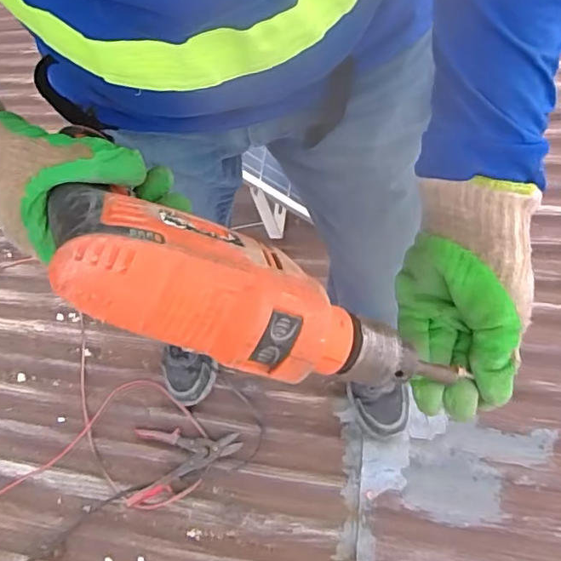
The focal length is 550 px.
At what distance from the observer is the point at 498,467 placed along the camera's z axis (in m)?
1.083

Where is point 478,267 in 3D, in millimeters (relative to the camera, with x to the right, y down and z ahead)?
(128, -12, 373)

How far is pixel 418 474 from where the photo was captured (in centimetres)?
108.8

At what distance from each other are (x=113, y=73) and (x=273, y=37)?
10.4 cm

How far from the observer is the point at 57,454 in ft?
3.937

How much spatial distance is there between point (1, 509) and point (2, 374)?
0.983ft

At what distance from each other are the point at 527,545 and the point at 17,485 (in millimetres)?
976

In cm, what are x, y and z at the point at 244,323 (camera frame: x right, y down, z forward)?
(-2.1, 2.1, 30.0)

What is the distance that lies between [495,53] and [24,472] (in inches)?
48.52

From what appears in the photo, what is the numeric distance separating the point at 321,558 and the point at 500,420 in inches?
16.28

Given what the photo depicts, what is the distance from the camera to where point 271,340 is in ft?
1.018

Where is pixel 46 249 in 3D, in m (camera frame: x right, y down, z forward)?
(-0.144, -0.020, 0.323)

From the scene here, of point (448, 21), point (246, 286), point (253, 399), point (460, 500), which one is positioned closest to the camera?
point (246, 286)

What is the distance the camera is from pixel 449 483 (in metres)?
1.078

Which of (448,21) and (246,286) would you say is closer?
(246,286)

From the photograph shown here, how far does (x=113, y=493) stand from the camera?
115.0 centimetres

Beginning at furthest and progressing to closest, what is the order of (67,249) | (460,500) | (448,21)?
1. (460,500)
2. (448,21)
3. (67,249)

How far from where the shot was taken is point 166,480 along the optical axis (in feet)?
3.716

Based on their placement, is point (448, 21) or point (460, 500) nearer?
point (448, 21)

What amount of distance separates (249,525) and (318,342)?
87.6 cm

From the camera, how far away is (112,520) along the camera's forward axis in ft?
3.704

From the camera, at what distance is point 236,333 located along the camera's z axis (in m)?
0.301

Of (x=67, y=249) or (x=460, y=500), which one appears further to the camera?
(x=460, y=500)
